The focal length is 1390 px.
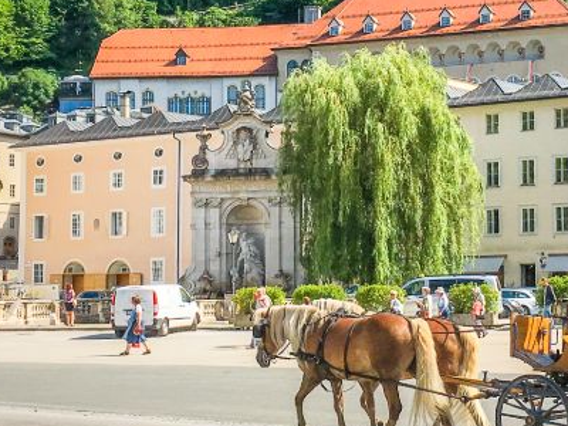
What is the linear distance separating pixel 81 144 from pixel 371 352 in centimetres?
6925

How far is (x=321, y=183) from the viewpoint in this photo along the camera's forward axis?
46011mm

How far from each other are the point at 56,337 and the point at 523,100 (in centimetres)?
3033

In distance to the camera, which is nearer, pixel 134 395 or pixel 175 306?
pixel 134 395

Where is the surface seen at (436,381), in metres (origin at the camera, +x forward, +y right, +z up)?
(12.20, 1.35, -1.49)

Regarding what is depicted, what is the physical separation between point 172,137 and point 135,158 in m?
2.89

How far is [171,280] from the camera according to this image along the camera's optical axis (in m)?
75.2

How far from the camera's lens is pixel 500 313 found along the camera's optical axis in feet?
138

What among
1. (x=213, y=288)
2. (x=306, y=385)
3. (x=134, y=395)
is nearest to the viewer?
(x=306, y=385)

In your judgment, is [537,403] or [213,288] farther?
[213,288]

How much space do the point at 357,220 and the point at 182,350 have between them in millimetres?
12746

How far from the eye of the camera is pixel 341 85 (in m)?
46.7

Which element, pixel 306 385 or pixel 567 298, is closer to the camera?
pixel 306 385

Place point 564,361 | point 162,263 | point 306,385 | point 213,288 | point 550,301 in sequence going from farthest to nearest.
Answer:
point 162,263 → point 213,288 → point 550,301 → point 306,385 → point 564,361

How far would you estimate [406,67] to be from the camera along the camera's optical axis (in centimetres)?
4753

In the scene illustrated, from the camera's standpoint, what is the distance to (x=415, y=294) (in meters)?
42.2

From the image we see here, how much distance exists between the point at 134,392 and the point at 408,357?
9296 millimetres

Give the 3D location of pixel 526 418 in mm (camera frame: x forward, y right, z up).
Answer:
(11555, 2036, -1726)

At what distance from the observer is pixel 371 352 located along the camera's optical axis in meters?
12.7

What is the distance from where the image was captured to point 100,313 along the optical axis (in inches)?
1977

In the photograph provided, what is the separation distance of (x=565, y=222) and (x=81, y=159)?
1182 inches

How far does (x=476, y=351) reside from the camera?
41.6 ft

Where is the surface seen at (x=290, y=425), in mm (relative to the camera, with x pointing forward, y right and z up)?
(15880, 74, -2434)
